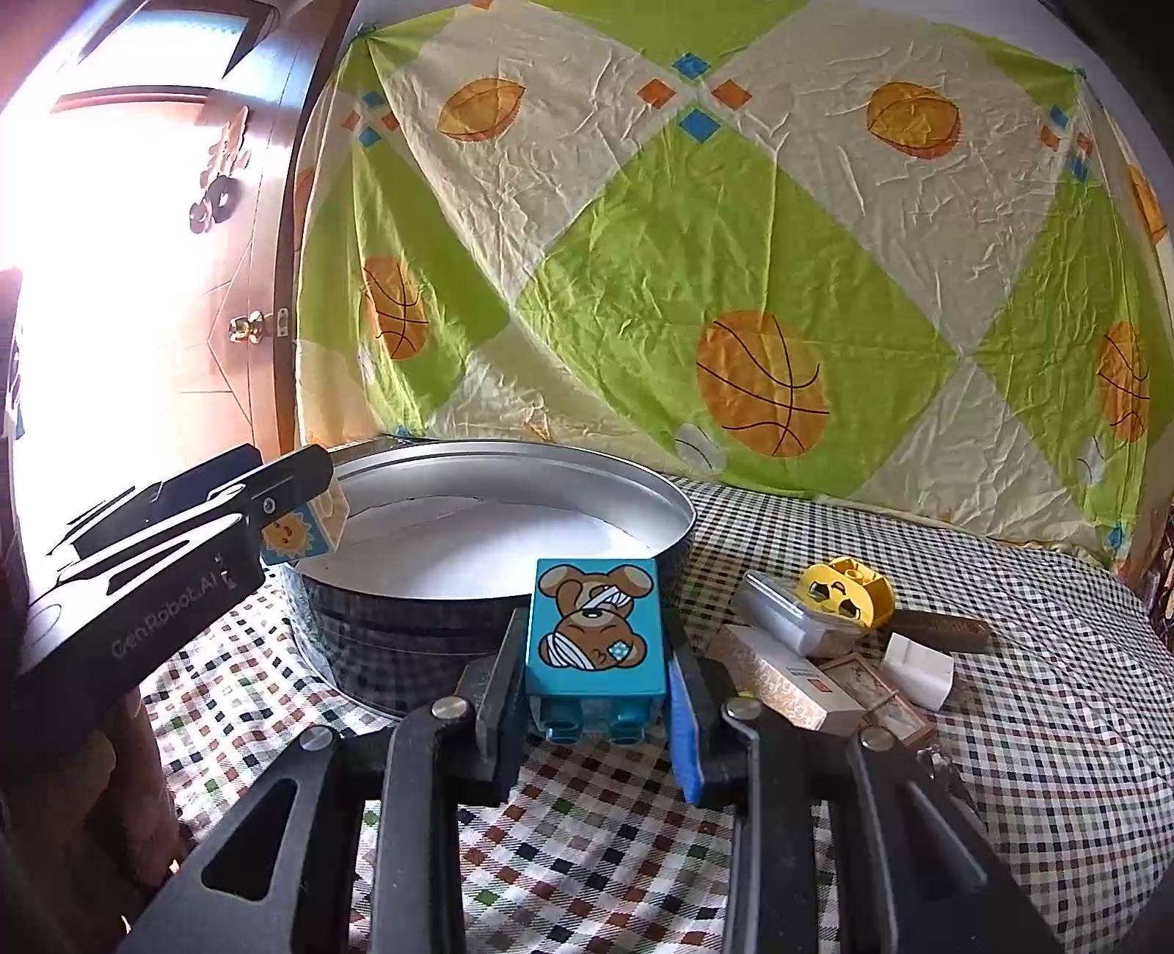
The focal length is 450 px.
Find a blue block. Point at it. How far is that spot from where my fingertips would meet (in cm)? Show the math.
Where the fingertips would meet: pixel (596, 629), depth ≈ 12.9 cm
Blue block: pixel (596, 637), depth ≈ 10.0 cm
Forward = object depth - fingertip depth = 10.0 - 12.9 = -2.9 cm
Right of the fingertips ≈ 0.0 cm
Down from the fingertips ≈ -0.6 cm
Straight-line distance = √(forward² + right² + down²) = √((-2.9)² + 0.0² + (-0.6)²) = 3.0 cm
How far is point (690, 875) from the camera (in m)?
0.116
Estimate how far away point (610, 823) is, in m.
0.140
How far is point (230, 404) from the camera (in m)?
0.747
